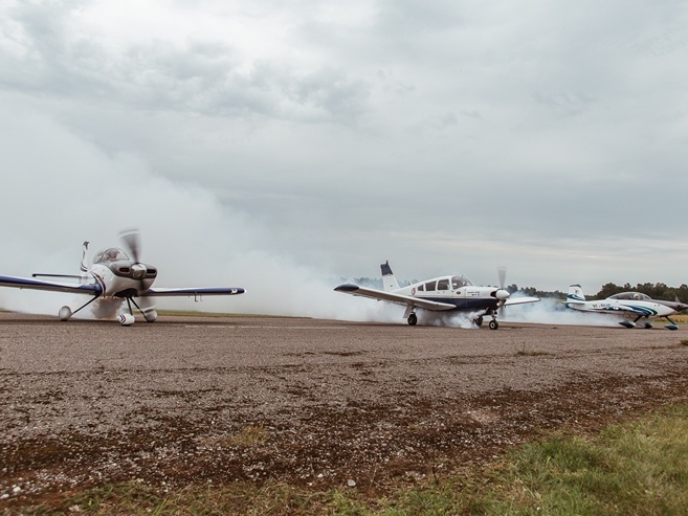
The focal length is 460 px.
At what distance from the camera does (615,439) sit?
4763mm

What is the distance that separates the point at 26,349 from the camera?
9678 millimetres

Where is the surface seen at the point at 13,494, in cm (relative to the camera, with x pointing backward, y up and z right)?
(-301, -156, -218)

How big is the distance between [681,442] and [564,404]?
1.93 meters

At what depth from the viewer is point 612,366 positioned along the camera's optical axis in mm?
10239

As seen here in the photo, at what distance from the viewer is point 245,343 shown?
40.5ft

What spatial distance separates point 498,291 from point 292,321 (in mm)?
12573

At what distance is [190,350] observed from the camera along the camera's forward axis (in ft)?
34.4

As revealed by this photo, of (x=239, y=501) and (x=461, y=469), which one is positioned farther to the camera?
(x=461, y=469)

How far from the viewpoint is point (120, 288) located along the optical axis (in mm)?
20721

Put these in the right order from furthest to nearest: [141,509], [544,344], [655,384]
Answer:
[544,344] > [655,384] > [141,509]

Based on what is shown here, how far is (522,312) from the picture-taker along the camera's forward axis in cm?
5108

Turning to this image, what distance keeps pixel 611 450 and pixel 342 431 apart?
2544mm

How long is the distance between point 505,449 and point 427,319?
26546mm

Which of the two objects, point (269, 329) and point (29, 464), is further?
point (269, 329)

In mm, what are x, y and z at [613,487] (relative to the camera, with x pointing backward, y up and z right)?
(-3468, -1747, 2046)

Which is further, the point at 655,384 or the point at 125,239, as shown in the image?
the point at 125,239

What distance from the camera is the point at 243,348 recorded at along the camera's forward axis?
11.3 m

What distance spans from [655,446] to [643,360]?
28.5 feet

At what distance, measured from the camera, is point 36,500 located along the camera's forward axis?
9.69 ft

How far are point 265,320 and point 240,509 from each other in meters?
26.6

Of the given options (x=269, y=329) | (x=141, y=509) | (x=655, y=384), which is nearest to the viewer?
(x=141, y=509)

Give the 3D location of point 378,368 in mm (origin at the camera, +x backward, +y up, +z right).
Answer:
(-8788, -2147, 666)
